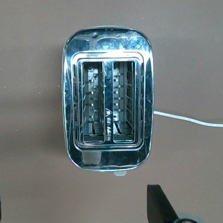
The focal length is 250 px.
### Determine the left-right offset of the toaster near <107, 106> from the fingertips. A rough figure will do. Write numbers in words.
right four centimetres

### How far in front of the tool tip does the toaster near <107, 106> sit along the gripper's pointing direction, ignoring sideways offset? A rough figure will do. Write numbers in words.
twenty-six centimetres

